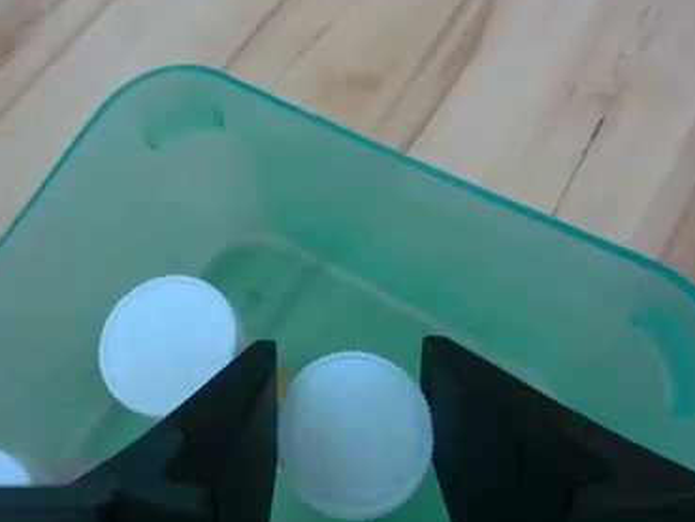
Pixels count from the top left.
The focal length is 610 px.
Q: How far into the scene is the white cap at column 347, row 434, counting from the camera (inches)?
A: 3.9 in
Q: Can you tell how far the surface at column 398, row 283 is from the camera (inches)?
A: 6.9 in
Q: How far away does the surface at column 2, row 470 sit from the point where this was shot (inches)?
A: 4.0 in
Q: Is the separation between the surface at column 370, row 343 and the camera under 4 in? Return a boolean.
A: false
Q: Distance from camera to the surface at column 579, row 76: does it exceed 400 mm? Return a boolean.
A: false
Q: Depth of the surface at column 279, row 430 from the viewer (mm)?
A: 98 mm
